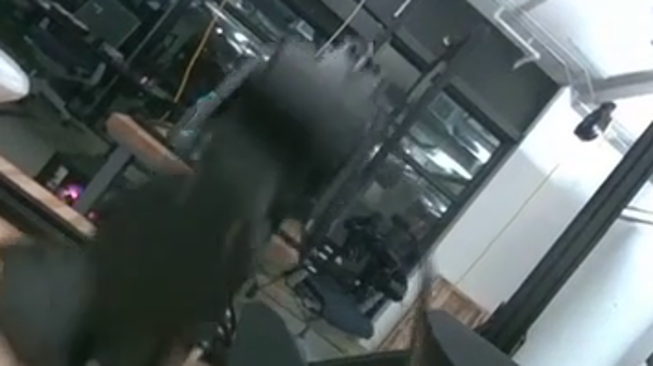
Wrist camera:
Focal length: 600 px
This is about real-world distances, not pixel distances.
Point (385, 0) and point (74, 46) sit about 6.9 feet from each other.
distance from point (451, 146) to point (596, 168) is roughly 3.5 feet
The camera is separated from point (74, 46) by 12.8 feet.
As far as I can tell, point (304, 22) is 13.9 feet from the camera.
